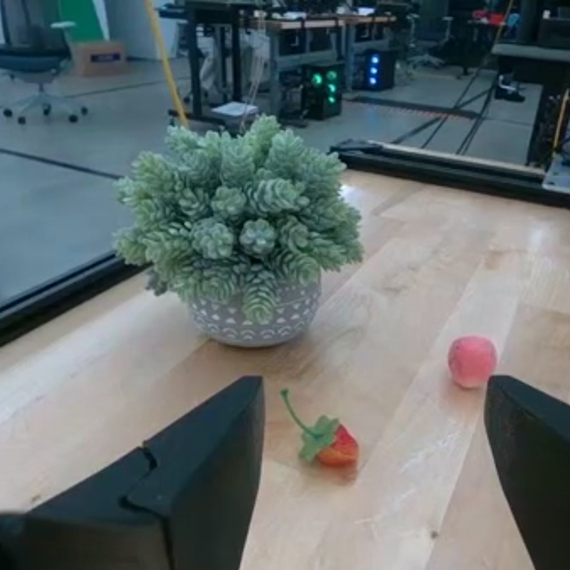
### Quick one: tapping the strawberry seen at <332, 447> to move it nearer the spiky green ball plant. left or right side, as seen in the image?
right

### Does moving the pink-red ball to the image centre require decreasing its x-coordinate?
yes

### With x set to the spiky green ball plant's center column, would img[:, x:] contain the strawberry seen at <332, 447>'s center?
yes

### If a horizontal line swept up the image from its bottom edge, which would it touch first, the spiky green ball plant or the pink-red ball?
the pink-red ball

### If the camera were rotated 180 degrees about its viewing axis, would the pink-red ball appear to the left of the gripper?
yes

